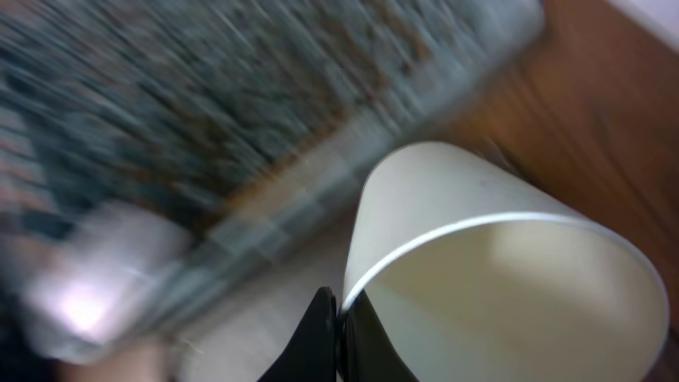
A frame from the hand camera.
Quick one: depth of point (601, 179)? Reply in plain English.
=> From the look of it, point (601, 179) is 33.0 cm from the camera.
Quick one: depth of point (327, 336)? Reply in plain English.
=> From the look of it, point (327, 336) is 6.6 cm from the camera.
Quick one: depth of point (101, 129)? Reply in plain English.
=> From the look of it, point (101, 129) is 43.0 cm from the camera.
